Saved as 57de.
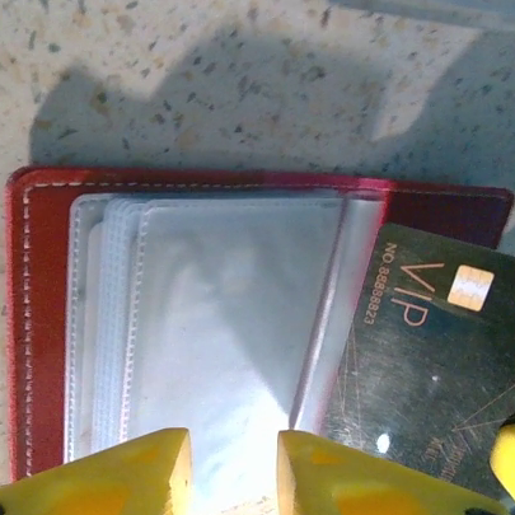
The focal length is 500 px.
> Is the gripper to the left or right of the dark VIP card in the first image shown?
left
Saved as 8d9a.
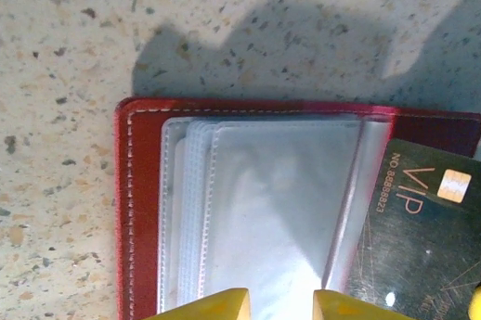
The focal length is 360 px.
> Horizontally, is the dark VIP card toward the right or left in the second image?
right
